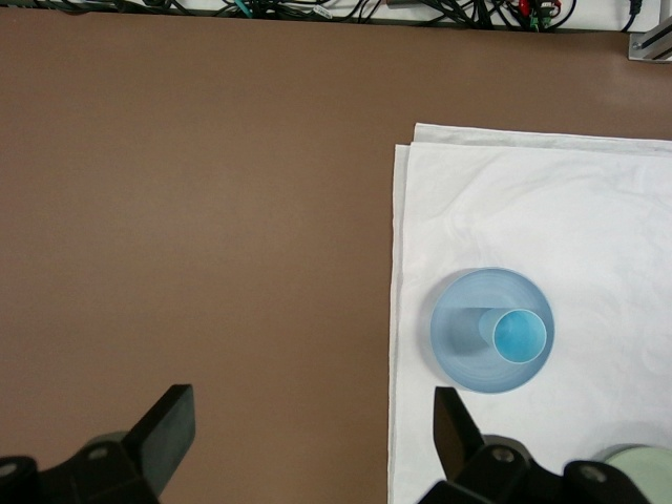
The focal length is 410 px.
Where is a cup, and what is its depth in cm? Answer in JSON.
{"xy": [515, 331], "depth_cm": 61.6}
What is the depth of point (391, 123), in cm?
64.6
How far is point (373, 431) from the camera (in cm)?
65.3
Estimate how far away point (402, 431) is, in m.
0.65
